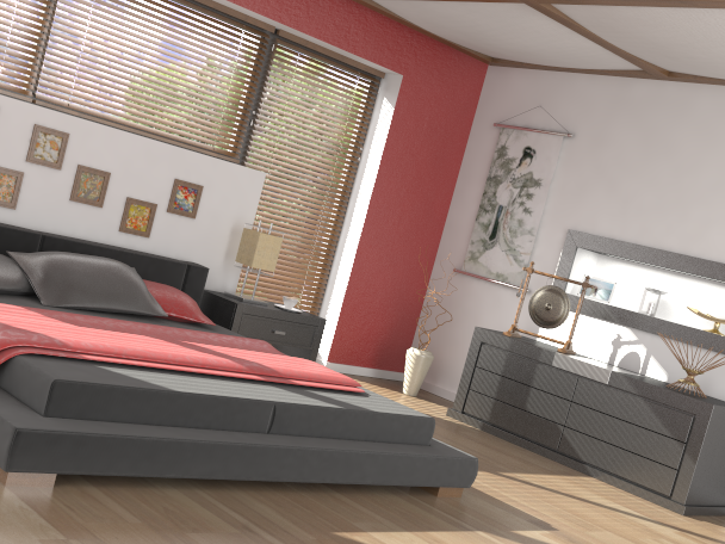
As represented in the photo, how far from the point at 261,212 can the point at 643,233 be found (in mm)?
2441

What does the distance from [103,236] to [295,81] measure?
178 cm

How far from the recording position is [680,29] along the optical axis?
5181 mm

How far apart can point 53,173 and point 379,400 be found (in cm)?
226

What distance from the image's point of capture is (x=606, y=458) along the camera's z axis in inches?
234

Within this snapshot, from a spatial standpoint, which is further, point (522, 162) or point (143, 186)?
point (522, 162)

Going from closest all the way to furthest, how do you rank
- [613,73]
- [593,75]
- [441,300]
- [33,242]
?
[33,242], [613,73], [593,75], [441,300]

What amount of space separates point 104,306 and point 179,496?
1742 millimetres

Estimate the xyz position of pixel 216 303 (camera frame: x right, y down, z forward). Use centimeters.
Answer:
(-86, 19, 621)

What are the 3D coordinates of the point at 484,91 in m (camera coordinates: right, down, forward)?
(0.89, -1.32, 7.82)

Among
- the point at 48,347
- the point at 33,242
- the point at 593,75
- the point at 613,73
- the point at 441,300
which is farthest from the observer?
the point at 441,300

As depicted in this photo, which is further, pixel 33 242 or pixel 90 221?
pixel 90 221

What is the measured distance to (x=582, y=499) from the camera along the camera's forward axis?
5275 millimetres

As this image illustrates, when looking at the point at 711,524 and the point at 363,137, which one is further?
the point at 363,137

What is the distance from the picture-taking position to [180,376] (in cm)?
394

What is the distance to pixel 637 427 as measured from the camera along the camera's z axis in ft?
19.2

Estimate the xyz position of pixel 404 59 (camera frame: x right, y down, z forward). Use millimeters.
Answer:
(286, -1446, 7270)

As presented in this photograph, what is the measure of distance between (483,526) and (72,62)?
11.5 ft

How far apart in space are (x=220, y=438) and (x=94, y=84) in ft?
10.1

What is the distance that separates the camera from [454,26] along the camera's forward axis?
21.1 ft

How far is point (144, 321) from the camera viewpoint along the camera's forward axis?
16.9ft

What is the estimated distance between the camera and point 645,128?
6798mm

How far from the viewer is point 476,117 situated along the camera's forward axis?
308 inches
